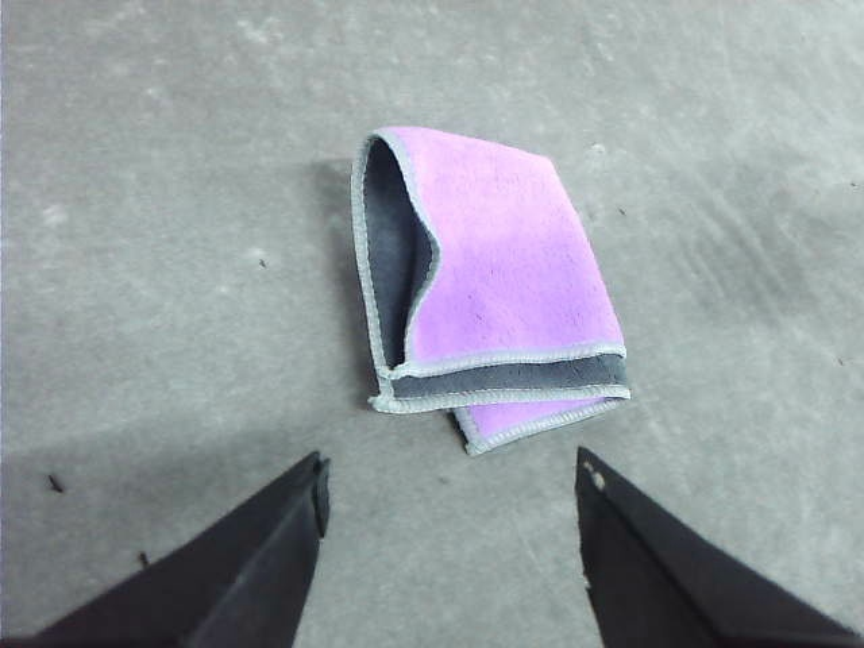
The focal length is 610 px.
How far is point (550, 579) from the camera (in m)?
0.259
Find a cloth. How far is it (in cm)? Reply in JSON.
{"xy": [490, 316], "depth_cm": 26.6}
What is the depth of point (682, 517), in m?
0.297
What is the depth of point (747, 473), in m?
0.324
